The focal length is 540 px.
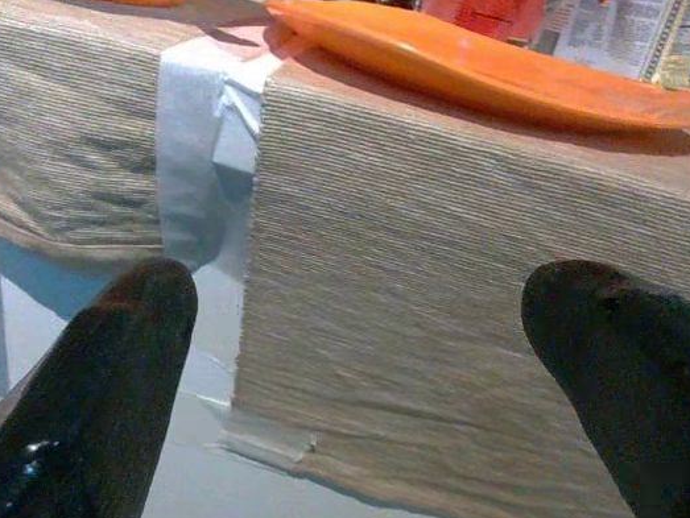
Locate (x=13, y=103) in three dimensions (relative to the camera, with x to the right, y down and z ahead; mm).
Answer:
(-123, -58, 192)

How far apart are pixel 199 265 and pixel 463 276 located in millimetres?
116

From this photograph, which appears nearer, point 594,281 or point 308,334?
point 594,281

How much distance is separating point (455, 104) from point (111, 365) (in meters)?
0.162

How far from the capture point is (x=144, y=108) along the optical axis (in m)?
0.187

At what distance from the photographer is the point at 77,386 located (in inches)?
2.40

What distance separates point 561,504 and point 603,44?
390 millimetres

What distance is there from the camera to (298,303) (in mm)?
223

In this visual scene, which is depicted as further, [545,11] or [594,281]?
[545,11]

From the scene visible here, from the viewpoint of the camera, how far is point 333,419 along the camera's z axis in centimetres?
26.2

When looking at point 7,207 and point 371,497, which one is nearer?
point 7,207

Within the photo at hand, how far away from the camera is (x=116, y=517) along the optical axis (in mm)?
67

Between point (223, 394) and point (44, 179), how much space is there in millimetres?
137

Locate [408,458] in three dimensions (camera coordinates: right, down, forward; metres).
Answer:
(0.031, 0.097, 0.265)

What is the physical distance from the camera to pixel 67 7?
0.207 metres

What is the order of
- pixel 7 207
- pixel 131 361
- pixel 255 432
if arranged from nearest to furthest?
pixel 131 361 → pixel 7 207 → pixel 255 432

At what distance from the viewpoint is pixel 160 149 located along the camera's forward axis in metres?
0.194

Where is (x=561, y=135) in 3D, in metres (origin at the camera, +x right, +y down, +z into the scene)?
(0.078, -0.045, 0.194)

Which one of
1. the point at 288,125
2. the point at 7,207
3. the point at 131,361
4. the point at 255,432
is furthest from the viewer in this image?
the point at 255,432

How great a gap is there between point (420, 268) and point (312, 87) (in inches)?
2.99

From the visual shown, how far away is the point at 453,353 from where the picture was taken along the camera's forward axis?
221mm

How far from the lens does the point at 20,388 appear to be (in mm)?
63

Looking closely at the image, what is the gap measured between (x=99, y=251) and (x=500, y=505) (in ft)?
0.737
